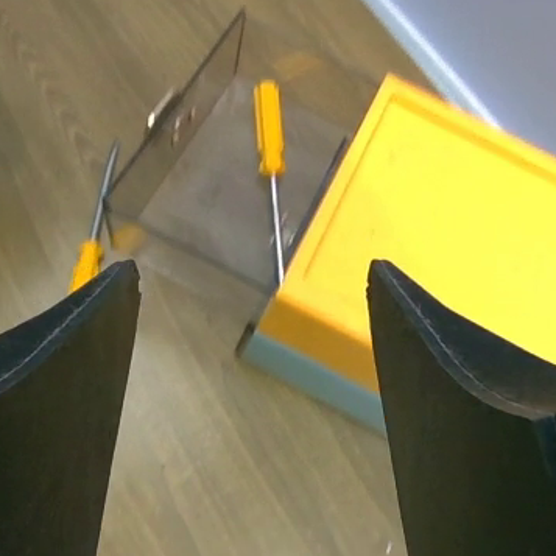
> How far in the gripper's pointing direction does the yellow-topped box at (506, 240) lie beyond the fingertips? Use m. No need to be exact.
0.12 metres
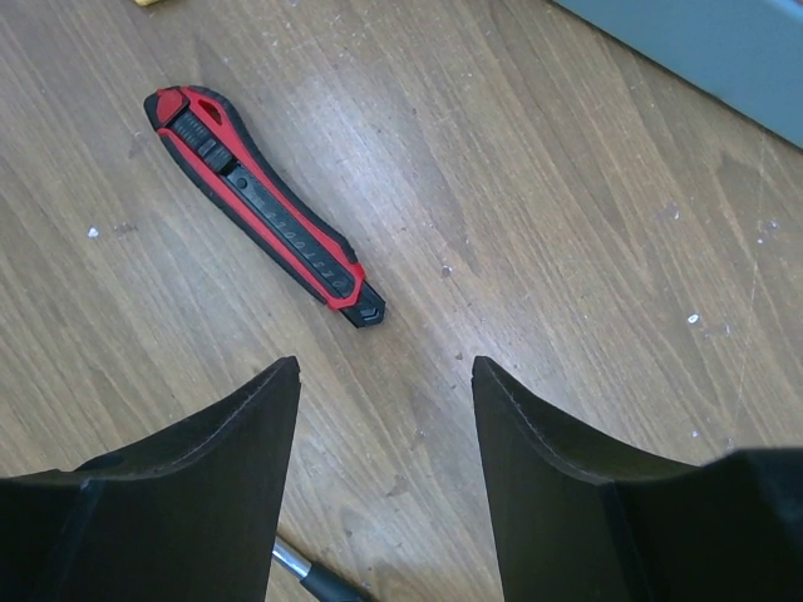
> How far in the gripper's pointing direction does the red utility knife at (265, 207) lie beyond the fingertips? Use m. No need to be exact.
0.12 metres
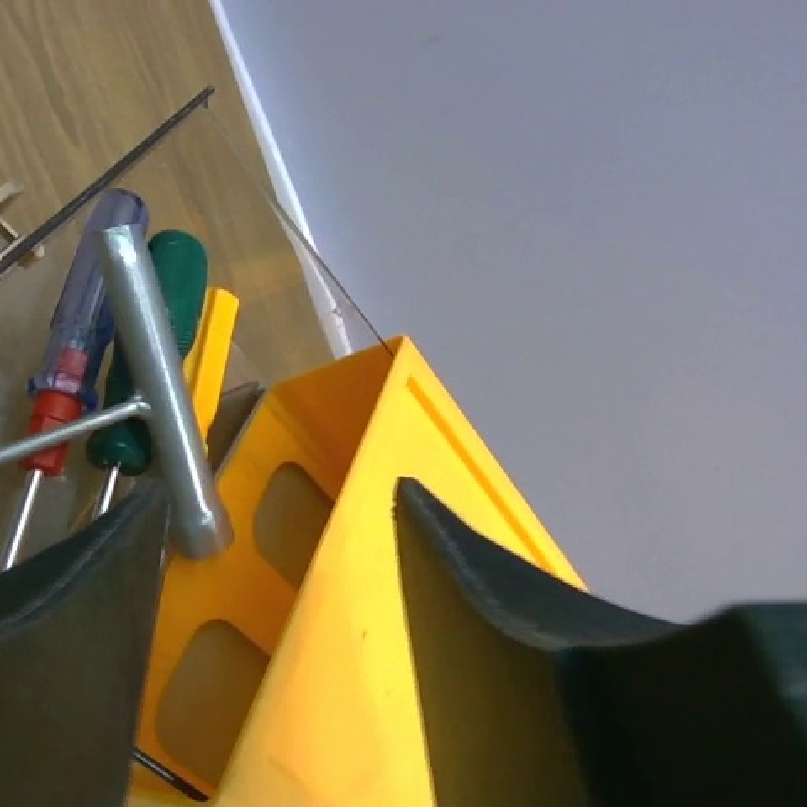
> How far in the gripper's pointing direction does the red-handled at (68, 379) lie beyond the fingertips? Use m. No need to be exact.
0.05 metres
